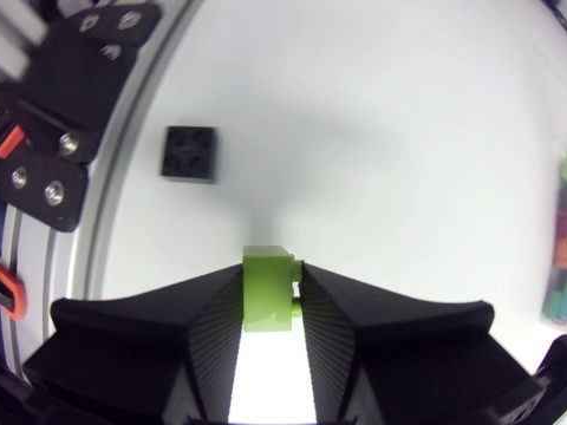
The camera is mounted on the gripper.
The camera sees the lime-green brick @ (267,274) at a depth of 3.9 inches.
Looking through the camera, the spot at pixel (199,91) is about 6.6 inches away.
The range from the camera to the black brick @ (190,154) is 5.8 inches.
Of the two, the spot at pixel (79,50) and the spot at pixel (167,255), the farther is the spot at pixel (167,255).
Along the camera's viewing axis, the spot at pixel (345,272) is 6.6 inches out.
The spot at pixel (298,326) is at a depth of 6.4 inches.
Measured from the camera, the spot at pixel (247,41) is 6.9 inches away.
